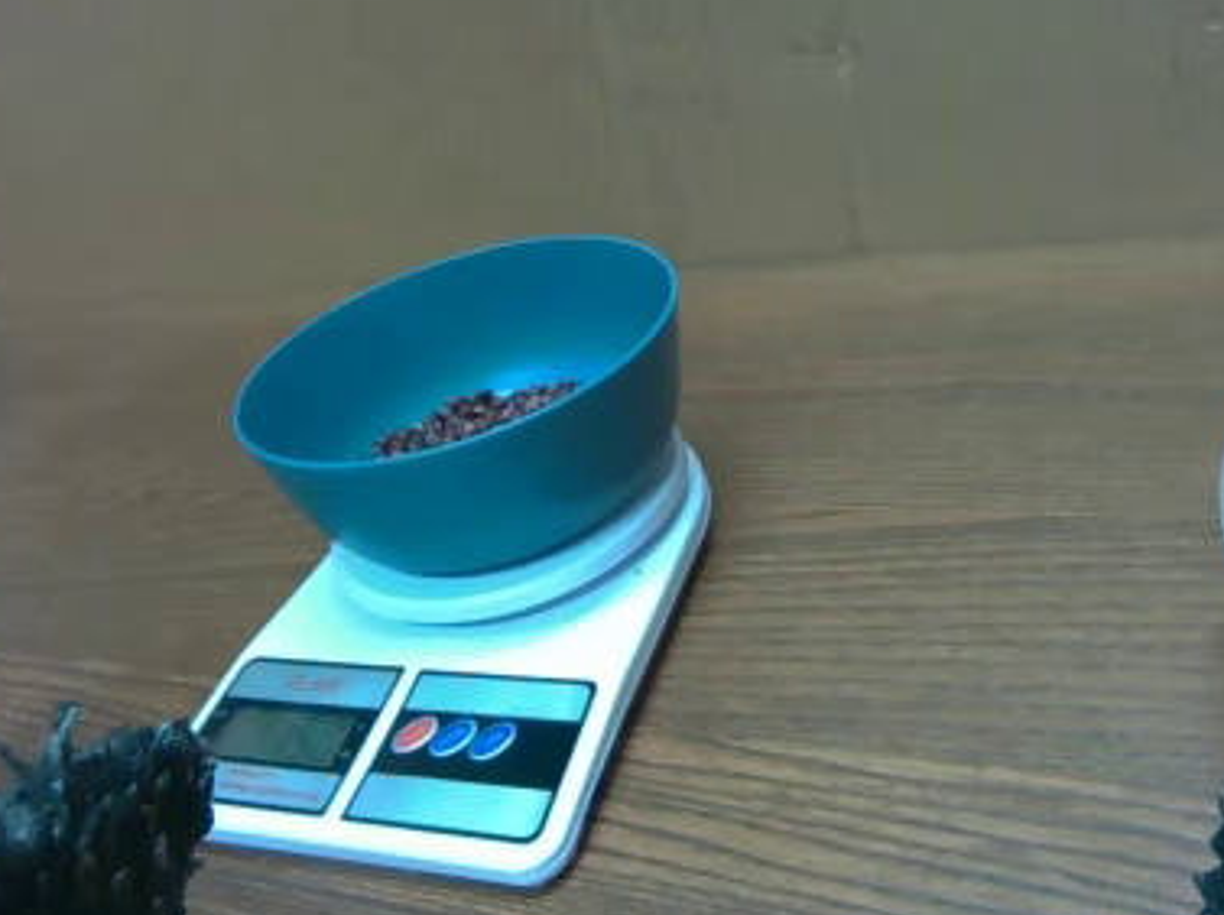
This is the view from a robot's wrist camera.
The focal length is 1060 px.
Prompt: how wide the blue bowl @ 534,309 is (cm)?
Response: My estimate is 13.8 cm.

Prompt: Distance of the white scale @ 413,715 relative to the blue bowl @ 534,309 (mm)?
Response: ~189 mm

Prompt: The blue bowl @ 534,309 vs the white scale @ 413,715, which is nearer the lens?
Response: Should be the white scale.

